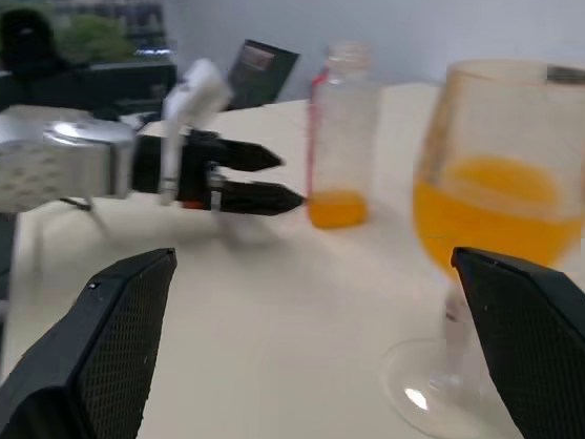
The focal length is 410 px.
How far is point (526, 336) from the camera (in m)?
0.074
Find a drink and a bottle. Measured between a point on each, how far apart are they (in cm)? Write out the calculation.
Drink: pixel (499, 205), depth ~ 15.5 cm
Bottle: pixel (345, 98), depth ~ 36.1 cm
Gap across the image ~ 10.6 cm
Depth gap = 36.1 - 15.5 = 20.6 cm
Total distance = sqrt(gap across the image**2 + depth gap**2) = sqrt(10.6**2 + 20.6**2) = 23.2 cm
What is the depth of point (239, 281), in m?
0.320
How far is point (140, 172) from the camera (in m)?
0.342
